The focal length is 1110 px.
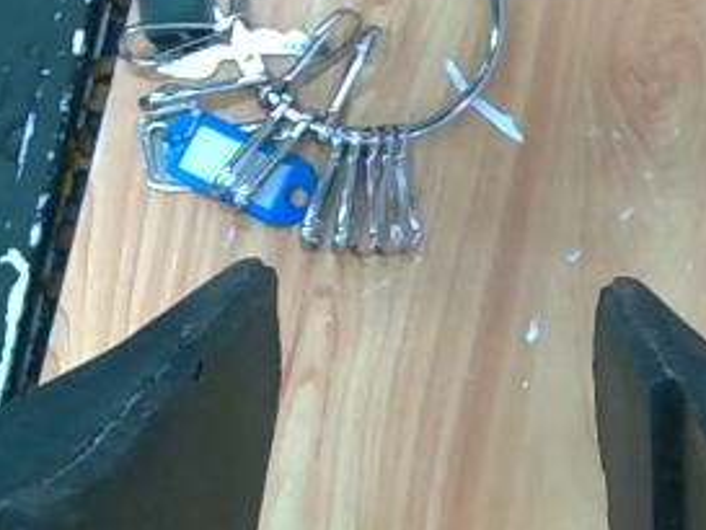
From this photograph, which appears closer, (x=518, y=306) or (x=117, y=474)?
(x=117, y=474)

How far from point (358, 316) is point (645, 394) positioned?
0.234 m

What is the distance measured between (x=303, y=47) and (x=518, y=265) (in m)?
0.092

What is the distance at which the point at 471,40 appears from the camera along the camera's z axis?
0.340m

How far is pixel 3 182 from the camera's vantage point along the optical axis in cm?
33.4

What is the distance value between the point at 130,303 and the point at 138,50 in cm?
7.6

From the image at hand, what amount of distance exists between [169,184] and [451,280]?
88mm

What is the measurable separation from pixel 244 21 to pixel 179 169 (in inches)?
1.93

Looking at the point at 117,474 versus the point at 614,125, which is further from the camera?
the point at 614,125

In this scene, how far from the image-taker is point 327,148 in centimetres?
33.6

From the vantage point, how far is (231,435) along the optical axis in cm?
12.6

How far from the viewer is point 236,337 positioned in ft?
0.421

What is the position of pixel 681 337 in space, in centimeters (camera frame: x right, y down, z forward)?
(3.5, 0.8, 11.5)

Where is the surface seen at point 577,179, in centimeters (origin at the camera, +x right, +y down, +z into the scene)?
(7.0, -2.6, 33.7)

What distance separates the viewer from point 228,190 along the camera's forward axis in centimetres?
33.1

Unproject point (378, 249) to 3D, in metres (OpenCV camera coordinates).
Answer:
(0.008, -0.005, 0.333)

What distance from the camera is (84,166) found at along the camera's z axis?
33.6 centimetres

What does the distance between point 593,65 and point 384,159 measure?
0.073 m

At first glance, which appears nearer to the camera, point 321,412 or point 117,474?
point 117,474

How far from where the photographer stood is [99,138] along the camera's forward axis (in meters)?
0.336

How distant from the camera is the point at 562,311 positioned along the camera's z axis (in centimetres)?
33.3
